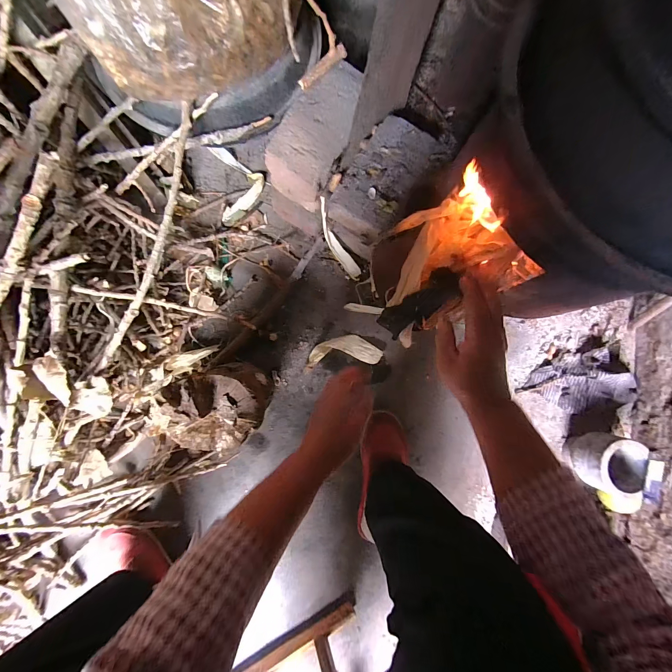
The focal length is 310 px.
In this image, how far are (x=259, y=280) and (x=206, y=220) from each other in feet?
0.59

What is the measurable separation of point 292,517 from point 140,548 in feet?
1.38

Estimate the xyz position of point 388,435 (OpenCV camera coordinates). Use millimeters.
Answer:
(101, 190, 597)

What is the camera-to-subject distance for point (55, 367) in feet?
1.47

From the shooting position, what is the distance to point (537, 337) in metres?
0.70

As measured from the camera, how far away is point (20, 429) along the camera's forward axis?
458mm

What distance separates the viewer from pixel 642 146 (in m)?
0.21

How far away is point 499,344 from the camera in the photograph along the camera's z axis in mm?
343

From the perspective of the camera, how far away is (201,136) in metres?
0.51

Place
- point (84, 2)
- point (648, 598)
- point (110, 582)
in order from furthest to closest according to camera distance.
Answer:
1. point (110, 582)
2. point (84, 2)
3. point (648, 598)

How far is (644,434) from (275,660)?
2.794ft

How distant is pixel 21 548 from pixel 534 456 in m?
0.79

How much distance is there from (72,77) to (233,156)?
0.30m

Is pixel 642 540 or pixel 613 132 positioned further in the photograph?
pixel 642 540

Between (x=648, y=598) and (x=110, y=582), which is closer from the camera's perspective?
(x=648, y=598)

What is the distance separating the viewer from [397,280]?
481 millimetres

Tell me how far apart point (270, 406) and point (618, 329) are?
787mm

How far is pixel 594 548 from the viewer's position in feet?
0.89

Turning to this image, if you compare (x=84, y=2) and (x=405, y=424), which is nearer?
(x=84, y=2)

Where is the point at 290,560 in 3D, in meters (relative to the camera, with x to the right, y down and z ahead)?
(-0.090, 0.448, 0.623)

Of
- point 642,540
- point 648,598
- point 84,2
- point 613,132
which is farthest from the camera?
point 642,540

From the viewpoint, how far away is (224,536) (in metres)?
0.29

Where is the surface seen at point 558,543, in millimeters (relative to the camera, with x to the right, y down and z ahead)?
(201, 188, 281)
